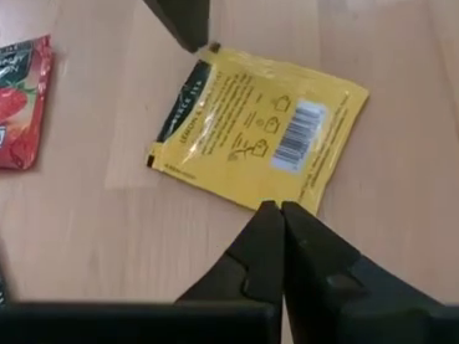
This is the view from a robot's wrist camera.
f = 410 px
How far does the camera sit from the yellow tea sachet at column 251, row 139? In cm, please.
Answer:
16.1
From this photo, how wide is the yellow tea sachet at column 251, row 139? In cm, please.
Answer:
7.4
